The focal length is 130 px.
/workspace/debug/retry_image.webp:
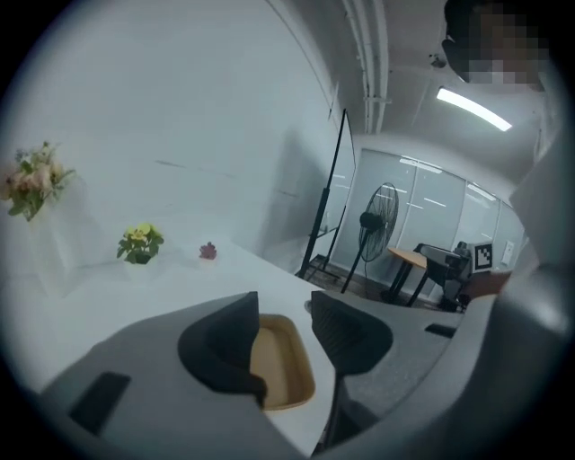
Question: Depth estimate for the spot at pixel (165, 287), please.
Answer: 10.5 inches

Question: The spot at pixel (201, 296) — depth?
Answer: 11.4 inches

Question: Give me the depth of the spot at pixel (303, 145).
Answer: 38.3 inches

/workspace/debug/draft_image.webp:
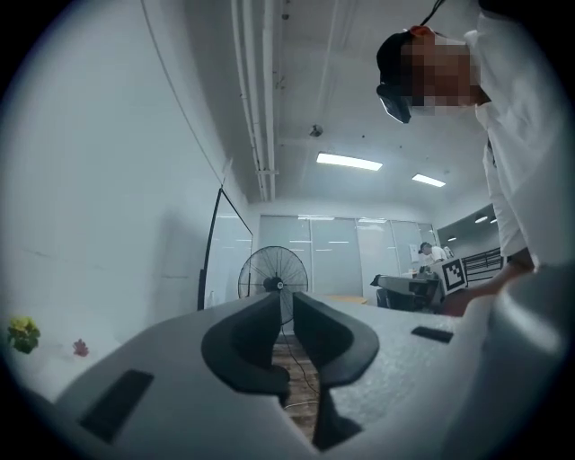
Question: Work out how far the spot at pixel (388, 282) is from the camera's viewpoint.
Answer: 8.9 inches

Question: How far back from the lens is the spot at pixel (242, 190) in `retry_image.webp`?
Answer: 24.8 inches

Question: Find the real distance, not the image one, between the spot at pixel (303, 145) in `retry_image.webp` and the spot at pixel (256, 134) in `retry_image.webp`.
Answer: 20.7 inches

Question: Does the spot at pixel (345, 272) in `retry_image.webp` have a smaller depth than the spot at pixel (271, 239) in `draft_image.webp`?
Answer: yes

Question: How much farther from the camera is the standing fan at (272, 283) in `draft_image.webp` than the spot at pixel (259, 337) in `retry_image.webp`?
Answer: 41.6 inches

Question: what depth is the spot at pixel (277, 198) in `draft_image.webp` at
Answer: 124.3 inches

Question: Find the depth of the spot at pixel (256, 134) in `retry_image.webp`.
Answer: 22.7 inches

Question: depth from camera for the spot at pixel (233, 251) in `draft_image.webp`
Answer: 48.9 inches

